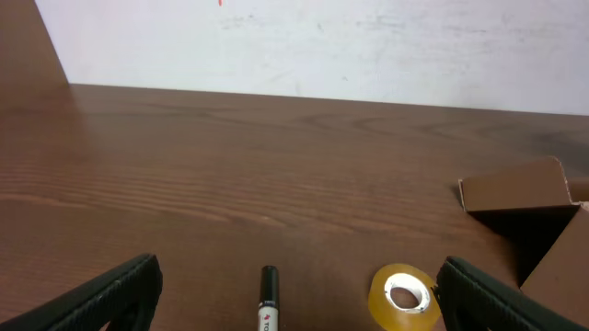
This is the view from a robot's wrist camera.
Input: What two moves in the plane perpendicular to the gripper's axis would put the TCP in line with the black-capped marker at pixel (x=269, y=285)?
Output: 22mm to the left, 125mm down.
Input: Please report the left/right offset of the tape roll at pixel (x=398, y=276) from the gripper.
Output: 86mm to the right.
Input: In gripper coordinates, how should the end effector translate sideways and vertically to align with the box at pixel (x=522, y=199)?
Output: 196mm to the right, 67mm down.
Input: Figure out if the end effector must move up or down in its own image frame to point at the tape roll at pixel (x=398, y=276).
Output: Down.
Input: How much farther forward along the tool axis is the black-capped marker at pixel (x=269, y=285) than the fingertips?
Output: 107mm.
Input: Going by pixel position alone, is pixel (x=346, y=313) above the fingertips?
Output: No.
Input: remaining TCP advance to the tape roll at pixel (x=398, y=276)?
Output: 114mm.
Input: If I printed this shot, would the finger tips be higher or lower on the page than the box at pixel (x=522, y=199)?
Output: Lower.
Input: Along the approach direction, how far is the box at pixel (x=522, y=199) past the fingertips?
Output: 148mm.
